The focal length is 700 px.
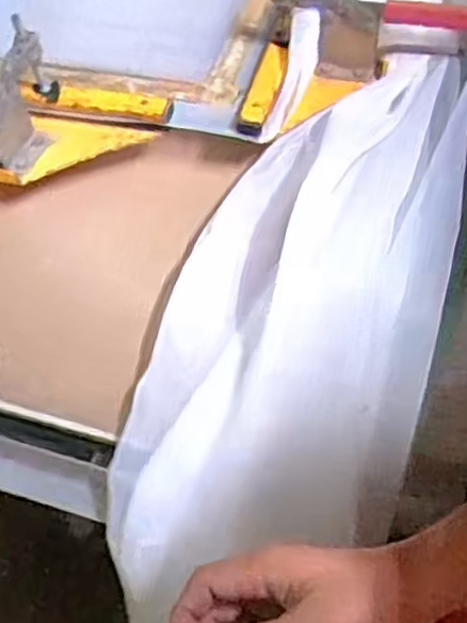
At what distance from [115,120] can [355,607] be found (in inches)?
23.98

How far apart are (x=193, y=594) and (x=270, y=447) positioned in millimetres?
212

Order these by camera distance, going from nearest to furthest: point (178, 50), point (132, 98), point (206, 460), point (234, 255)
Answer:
point (206, 460) < point (234, 255) < point (132, 98) < point (178, 50)

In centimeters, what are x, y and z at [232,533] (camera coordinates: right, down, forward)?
(-0.1, 18.4, 59.8)

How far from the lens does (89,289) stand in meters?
0.780

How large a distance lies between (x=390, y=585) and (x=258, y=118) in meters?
0.529

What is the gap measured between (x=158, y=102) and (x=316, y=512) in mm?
479

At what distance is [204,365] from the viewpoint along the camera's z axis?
0.688m

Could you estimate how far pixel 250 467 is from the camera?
1.971 ft

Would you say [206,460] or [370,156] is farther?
[370,156]

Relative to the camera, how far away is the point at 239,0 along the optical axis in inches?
47.12

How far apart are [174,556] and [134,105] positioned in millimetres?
489

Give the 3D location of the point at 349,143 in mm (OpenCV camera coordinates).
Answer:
(125, -182, 753)

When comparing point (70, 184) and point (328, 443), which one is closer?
point (328, 443)

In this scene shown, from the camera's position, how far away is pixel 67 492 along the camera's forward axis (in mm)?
657

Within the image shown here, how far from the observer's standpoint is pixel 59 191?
2.579 ft

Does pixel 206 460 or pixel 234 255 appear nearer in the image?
pixel 206 460

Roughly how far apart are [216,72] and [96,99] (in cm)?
15.3

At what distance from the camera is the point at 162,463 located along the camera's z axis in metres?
0.606

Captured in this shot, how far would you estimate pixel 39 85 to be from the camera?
2.678 feet

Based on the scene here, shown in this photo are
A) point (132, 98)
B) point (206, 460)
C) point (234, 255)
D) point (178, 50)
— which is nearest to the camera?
point (206, 460)

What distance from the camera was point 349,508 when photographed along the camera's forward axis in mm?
599

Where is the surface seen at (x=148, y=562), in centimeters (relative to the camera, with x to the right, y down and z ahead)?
(-7.1, 20.8, 59.6)
